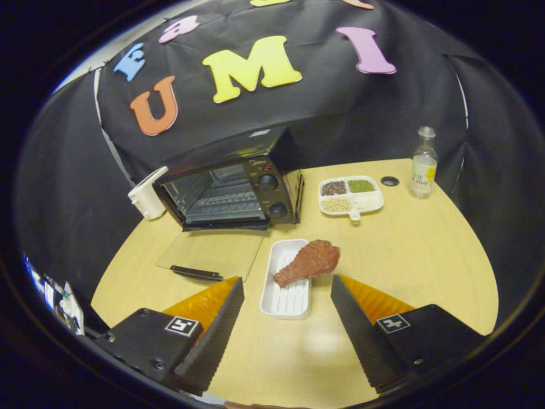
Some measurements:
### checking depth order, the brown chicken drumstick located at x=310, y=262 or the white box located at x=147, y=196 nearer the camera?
The brown chicken drumstick is the nearer one.

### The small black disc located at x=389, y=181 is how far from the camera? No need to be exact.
Depth: 44 cm.

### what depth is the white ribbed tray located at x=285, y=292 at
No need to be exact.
Approximately 27 cm.

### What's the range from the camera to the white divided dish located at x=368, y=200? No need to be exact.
Depth: 39 cm.

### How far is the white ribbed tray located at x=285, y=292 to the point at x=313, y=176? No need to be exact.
Approximately 42 cm.

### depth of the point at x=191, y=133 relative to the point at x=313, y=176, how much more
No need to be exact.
That's about 11 cm.

